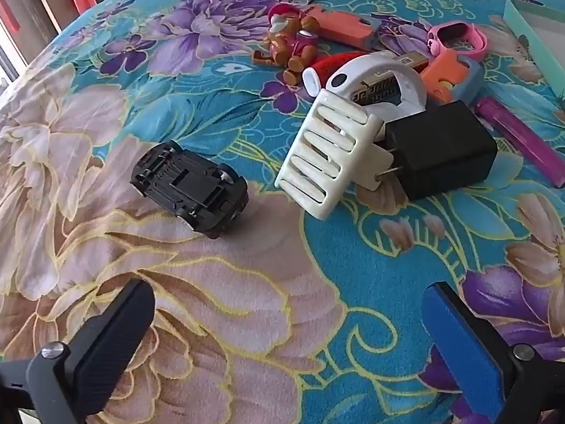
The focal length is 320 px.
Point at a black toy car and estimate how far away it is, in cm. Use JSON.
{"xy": [191, 188], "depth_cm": 15.0}
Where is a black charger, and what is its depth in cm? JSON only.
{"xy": [442, 149], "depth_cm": 14.5}
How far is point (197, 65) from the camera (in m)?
0.26
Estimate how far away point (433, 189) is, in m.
0.15
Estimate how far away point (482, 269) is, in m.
0.13
